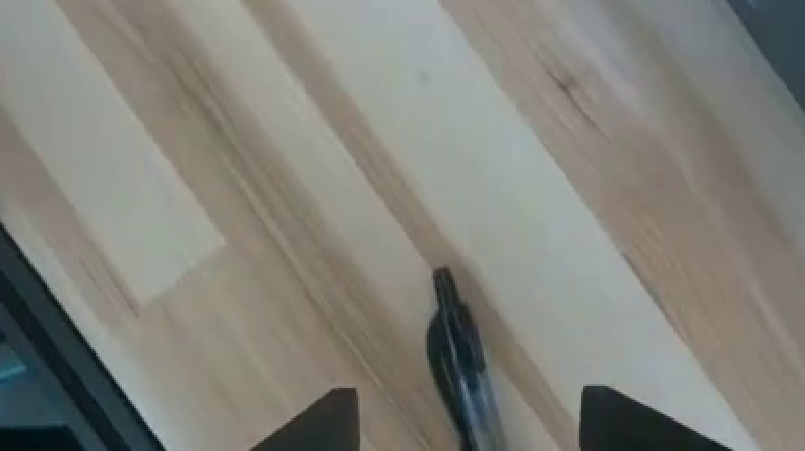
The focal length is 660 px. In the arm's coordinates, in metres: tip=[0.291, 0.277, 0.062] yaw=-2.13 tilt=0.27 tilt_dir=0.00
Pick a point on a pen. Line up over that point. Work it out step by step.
Pen: at (456, 356)
Spot straight below the gripper: (484, 328)
Gap right in the picture ≈ -0.007 m
Gap up in the picture ≈ -0.007 m
Picture right, in the arm's axes = (cos(yaw), sin(yaw)) = (cos(-2.13), sin(-2.13)) = (-0.531, -0.848)
Picture up, in the arm's axes = (-sin(yaw), cos(yaw)) = (0.848, -0.531)
Move = gap right × picture right + gap up × picture up = -0.007 × (-0.531, -0.848) + (-0.007) × (0.848, -0.531) = (-0.002, 0.010) m
Target = tip + move = (0.291, 0.277) + (-0.002, 0.010) = (0.289, 0.287) m
Distance to move = √((-0.002)² + 0.010²) = 0.010 m
Lined up already (within 0.02 m)? 0.010 < 0.02, so yes
